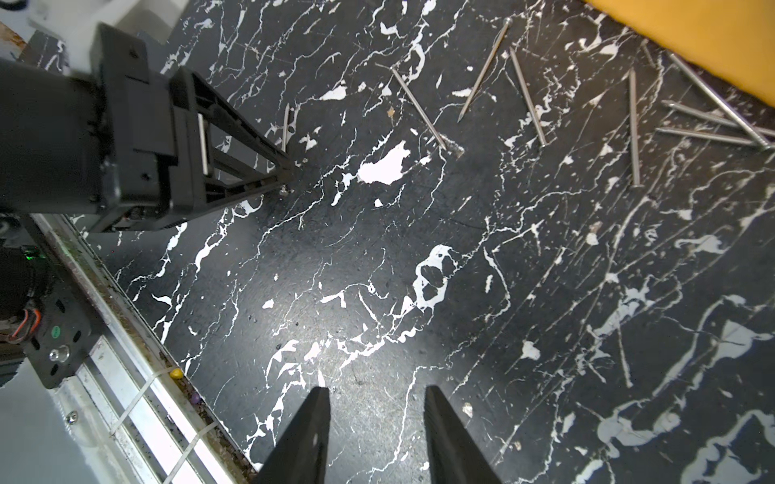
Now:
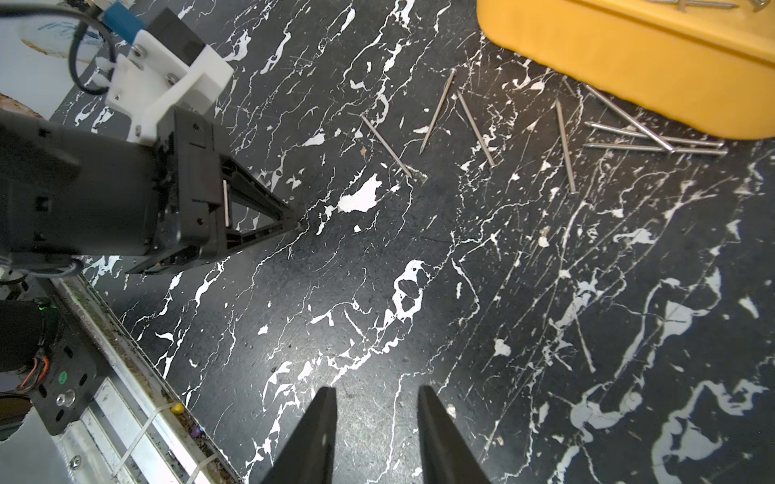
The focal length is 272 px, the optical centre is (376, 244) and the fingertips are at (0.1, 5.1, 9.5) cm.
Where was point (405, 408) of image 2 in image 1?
[418, 402]
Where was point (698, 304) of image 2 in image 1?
[763, 327]
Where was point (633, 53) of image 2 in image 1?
out of view
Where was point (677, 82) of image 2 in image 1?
out of view
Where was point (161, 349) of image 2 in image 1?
[158, 313]
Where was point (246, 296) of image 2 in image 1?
[251, 266]
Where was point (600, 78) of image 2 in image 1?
[694, 46]
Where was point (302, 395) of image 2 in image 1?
[308, 376]
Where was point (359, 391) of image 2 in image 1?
[369, 379]
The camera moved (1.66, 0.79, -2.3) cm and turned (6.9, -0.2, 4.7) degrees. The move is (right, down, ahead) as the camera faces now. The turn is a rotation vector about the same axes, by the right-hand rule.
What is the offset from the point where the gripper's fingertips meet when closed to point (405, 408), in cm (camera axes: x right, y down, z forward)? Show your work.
Same point in image 1: (418, 402)
Lens distortion: small
With the camera's turn undone = (418, 402) rotated by (-6.9, 0.2, -4.7) degrees = (438, 445)
Parallax in y = 445 - 408 = 37 px
Pixels from centre = 445 - 244 = 201 px
Depth = (focal length * move down - pixels from centre * move ahead) / parallax = (272 * 0.79 - 201 * (-2.3)) / 37 = (214.88 - (-462.3)) / 37 = 677.18 / 37 = 18.3 cm
Right of the camera: about 1.9 cm
Down from the camera: about 10.3 cm
Offset = (right, down, depth) - fingertips = (1.9, 10.3, 18.3) - (0.1, 5.1, 9.5) = (1.8, 5.2, 8.8) cm
Between the fingers? no
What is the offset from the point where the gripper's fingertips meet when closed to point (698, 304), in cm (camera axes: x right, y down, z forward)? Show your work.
Same point in image 1: (763, 327)
Lens distortion: small
With the camera's turn undone = (763, 327) rotated by (-6.9, 0.2, -4.7) degrees = (788, 331)
Parallax in x = 788 - 698 = 90 px
Pixels from centre = 788 - 376 = 412 px
Depth = (focal length * move right - pixels from centre * move ahead) / parallax = (272 * 1.66 - 412 * (-2.3)) / 90 = (451.52 - (-947.6)) / 90 = 1399.12 / 90 = 15.5 cm
Right of the camera: about 18.5 cm
Down from the camera: about 3.2 cm
Offset = (right, down, depth) - fingertips = (18.5, 3.2, 15.5) - (0.1, 5.1, 9.5) = (18.4, -1.9, 6.0) cm
Between the fingers? no
